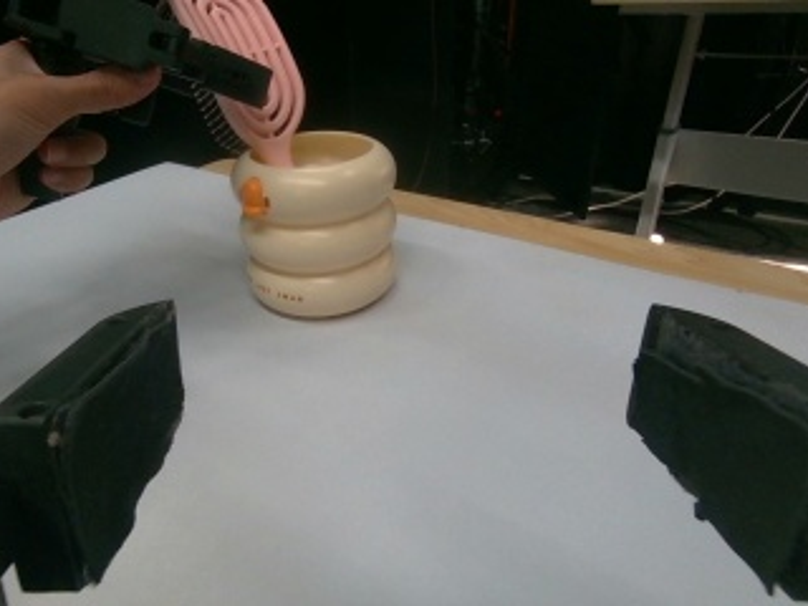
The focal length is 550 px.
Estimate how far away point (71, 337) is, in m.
0.352
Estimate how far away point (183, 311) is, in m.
0.374
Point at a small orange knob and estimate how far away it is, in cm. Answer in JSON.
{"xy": [251, 193], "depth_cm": 31.1}
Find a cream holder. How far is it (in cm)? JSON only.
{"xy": [319, 210], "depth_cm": 31.0}
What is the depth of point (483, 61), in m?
1.810
